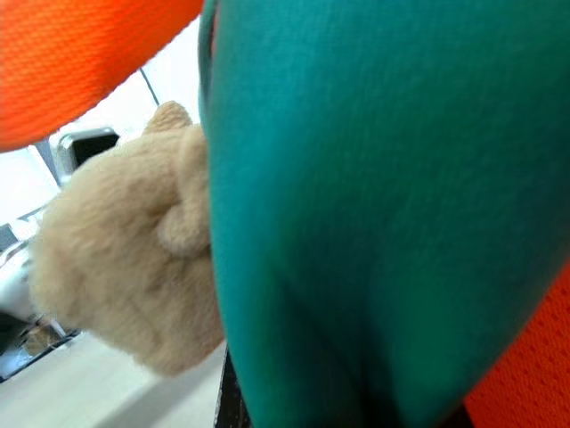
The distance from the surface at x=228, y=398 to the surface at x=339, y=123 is five centimetres.
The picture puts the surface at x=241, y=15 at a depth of five centimetres.
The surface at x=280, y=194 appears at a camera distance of six centimetres.
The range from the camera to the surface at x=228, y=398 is seven centimetres.
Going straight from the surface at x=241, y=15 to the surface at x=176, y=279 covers five centimetres.
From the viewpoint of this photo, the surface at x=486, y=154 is five centimetres away.
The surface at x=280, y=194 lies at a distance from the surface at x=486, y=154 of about three centimetres.
